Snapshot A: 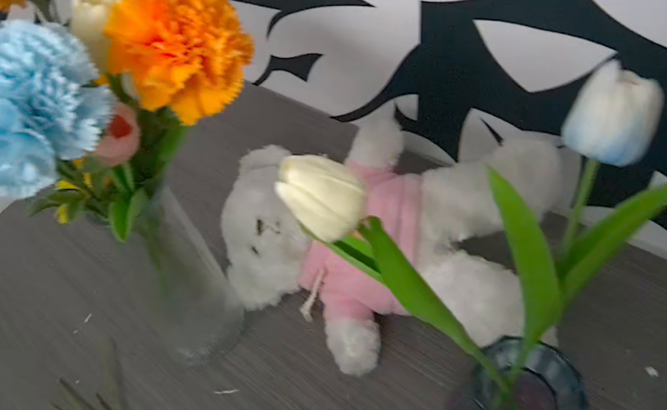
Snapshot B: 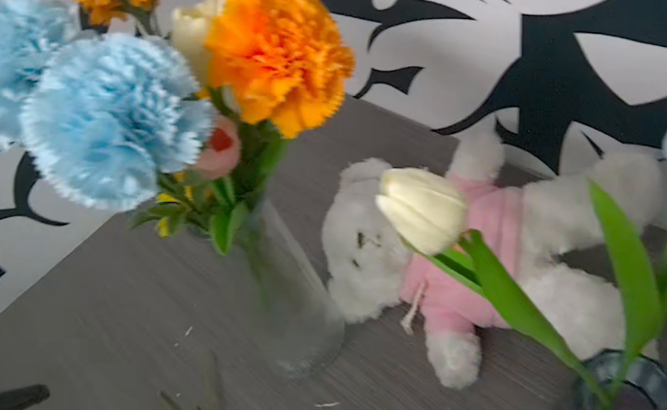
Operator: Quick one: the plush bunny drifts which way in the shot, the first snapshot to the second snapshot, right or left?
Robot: right
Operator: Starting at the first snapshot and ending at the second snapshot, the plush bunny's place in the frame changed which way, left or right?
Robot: right
